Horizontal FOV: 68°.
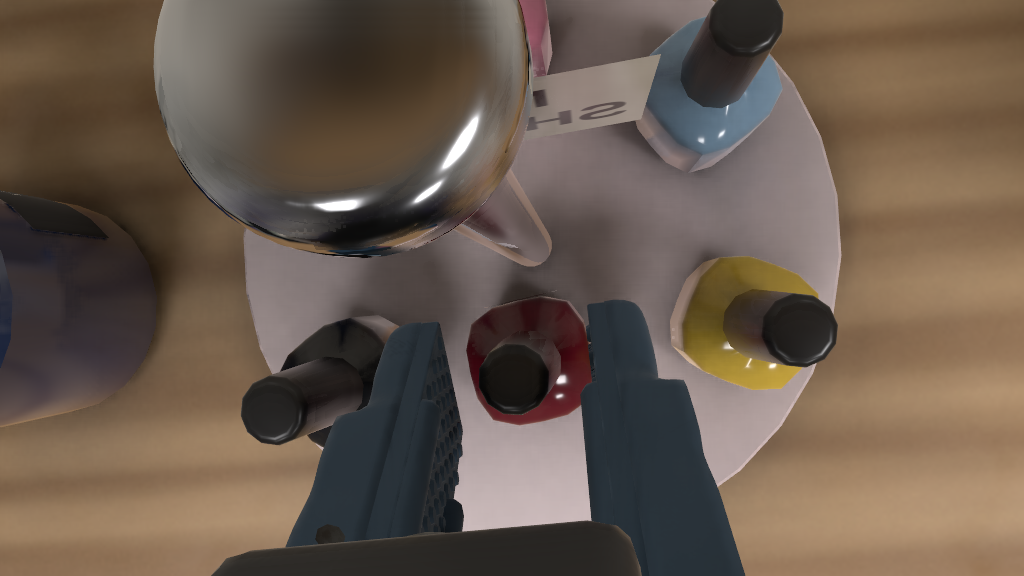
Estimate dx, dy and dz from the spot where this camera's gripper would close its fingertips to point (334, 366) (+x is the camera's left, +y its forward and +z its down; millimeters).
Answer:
(42, 15, 1)

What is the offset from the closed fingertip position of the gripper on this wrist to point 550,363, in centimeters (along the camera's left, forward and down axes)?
(-0.6, -0.5, -0.2)

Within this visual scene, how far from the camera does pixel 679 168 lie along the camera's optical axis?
0.209 m

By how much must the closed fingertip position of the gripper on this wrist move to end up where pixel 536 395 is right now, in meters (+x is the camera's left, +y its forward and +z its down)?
(-0.002, -0.015, 0.003)

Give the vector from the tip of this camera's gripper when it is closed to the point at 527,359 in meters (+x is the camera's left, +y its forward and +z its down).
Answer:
(-0.001, -0.015, -0.003)

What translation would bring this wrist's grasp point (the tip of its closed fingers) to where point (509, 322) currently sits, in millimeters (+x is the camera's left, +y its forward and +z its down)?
(3, 24, -9)

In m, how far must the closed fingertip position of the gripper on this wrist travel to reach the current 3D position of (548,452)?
0.065

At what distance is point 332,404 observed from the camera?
16.2 cm

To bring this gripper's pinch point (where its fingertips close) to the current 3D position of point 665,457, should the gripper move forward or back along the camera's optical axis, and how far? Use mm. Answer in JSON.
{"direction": "back", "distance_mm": 52}

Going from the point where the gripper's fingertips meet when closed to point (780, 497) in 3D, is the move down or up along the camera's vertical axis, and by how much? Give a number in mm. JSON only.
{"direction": "down", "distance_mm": 46}

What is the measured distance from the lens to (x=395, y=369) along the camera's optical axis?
5.38 inches

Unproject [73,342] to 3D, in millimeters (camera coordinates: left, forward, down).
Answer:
(119, 207, 15)

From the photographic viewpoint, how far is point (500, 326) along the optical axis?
0.181 meters

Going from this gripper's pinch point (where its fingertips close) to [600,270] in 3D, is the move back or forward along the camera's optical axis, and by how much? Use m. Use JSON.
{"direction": "forward", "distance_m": 0.057}

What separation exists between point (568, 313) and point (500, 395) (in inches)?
1.77

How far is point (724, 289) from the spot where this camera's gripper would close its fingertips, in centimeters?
5.3

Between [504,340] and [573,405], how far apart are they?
2.9 cm

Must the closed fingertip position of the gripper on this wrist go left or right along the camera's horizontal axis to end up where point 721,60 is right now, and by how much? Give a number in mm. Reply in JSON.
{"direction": "right", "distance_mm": 38}

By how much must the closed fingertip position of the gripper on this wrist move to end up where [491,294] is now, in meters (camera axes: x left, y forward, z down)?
(0.008, 0.060, -0.015)
